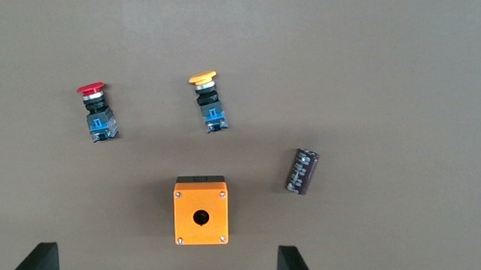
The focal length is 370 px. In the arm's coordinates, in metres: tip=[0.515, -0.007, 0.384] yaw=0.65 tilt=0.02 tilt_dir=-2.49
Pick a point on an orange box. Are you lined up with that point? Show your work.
Orange box: at (200, 212)
Going straight down, the gripper lands at: (192, 129)
Error right in the picture ≈ 0.012 m
Error up in the picture ≈ -0.108 m
Picture right, in the arm's axes = (cos(yaw), sin(yaw)) = (cos(0.65), sin(0.65)) = (0.796, 0.605)
Picture up, in the arm's axes = (-sin(yaw), cos(yaw)) = (-0.605, 0.796)
Move = error right · picture right + error up · picture up = 0.012 · (0.796, 0.605) + (-0.108) · (-0.605, 0.796) = (0.075, -0.079) m
Target = tip + move = (0.515, -0.007) + (0.075, -0.079) = (0.590, -0.086) m
Distance to move = √(0.075² + (-0.079)²) = 0.109 m
Lined up (within 0.02 m)? 0.109 ≥ 0.02, so no
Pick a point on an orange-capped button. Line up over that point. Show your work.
Orange-capped button: at (207, 103)
Going straight down, the gripper lands at: (192, 129)
Error right in the picture ≈ 0.022 m
Error up in the picture ≈ 0.039 m
Picture right, in the arm's axes = (cos(yaw), sin(yaw)) = (cos(0.65), sin(0.65)) = (0.796, 0.605)
Picture up, in the arm's axes = (-sin(yaw), cos(yaw)) = (-0.605, 0.796)
Move = error right · picture right + error up · picture up = 0.022 · (0.796, 0.605) + 0.039 · (-0.605, 0.796) = (-0.006, 0.044) m
Target = tip + move = (0.515, -0.007) + (-0.006, 0.044) = (0.509, 0.037) m
Distance to move = √((-0.006)² + 0.044²) = 0.044 m
Already lined up (within 0.02 m)? 0.044 ≥ 0.02, so no
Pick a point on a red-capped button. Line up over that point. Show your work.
Red-capped button: at (95, 114)
Going straight down, the gripper lands at: (192, 129)
Error right in the picture ≈ -0.130 m
Error up in the picture ≈ 0.027 m
Picture right, in the arm's axes = (cos(yaw), sin(yaw)) = (cos(0.65), sin(0.65)) = (0.796, 0.605)
Picture up, in the arm's axes = (-sin(yaw), cos(yaw)) = (-0.605, 0.796)
Move = error right · picture right + error up · picture up = -0.130 · (0.796, 0.605) + 0.027 · (-0.605, 0.796) = (-0.120, -0.057) m
Target = tip + move = (0.515, -0.007) + (-0.120, -0.057) = (0.395, -0.064) m
Distance to move = √((-0.120)² + (-0.057)²) = 0.133 m
Already lined up (within 0.02 m)? 0.133 ≥ 0.02, so no
